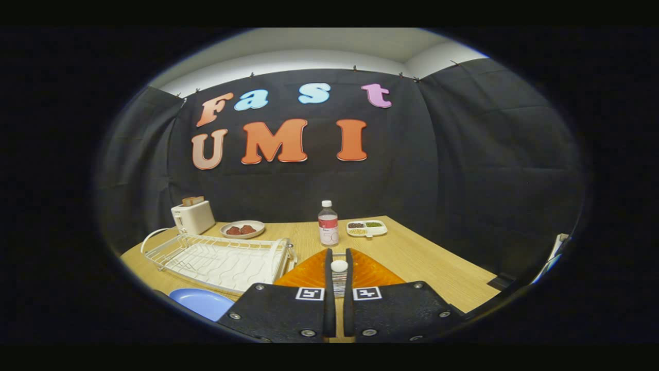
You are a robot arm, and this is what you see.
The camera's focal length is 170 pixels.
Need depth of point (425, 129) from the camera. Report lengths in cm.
around 82.4 cm
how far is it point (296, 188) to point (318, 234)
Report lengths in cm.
around 27.5 cm
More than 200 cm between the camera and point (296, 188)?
no
